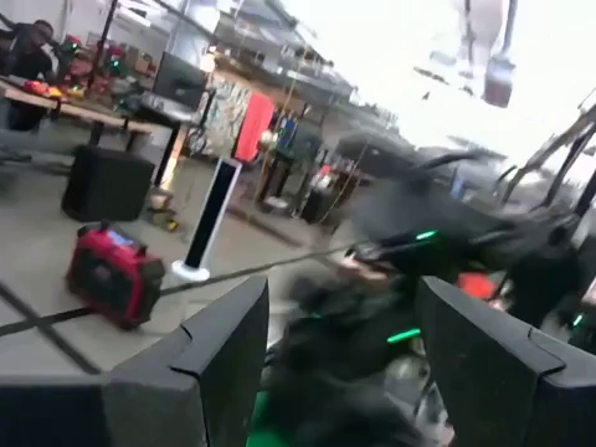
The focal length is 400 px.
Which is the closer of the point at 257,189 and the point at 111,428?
the point at 111,428

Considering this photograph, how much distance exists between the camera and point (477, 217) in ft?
1.079

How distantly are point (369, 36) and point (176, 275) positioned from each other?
3.651 metres

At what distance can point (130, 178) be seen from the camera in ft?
11.241

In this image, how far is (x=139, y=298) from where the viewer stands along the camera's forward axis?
204.3 cm

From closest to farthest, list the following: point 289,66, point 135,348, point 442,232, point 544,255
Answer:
point 442,232, point 544,255, point 135,348, point 289,66

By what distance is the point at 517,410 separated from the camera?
0.206ft

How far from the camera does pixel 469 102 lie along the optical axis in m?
4.870

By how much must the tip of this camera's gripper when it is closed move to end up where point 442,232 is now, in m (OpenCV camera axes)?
(0.096, -0.013, 0.193)

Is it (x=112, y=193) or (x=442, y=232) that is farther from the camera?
(x=112, y=193)

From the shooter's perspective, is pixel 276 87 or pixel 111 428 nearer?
pixel 111 428

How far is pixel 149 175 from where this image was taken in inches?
140.43

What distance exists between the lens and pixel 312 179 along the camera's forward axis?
18.053ft

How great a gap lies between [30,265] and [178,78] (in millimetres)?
2023

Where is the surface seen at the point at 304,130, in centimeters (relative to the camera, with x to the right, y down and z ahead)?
(9.5, -123.6, 538.9)

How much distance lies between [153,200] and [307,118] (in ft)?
7.619

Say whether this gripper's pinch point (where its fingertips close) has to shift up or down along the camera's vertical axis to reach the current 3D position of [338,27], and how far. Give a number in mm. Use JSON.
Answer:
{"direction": "up", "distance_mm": 2412}

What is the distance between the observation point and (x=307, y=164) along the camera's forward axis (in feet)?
17.963

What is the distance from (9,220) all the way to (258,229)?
8.657 ft

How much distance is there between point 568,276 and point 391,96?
5033 millimetres

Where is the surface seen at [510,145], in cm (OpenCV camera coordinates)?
(262.9, -95.9, 485.8)

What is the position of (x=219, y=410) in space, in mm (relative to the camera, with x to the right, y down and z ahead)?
(-13, 30, 65)

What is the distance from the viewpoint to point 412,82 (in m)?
5.022

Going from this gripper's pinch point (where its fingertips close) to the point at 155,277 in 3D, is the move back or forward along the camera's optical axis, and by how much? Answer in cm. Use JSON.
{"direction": "forward", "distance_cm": 196.1}

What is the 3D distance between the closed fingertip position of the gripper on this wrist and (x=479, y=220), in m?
0.259

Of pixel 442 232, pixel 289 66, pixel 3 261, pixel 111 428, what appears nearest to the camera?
pixel 111 428

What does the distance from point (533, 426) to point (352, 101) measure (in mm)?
5458
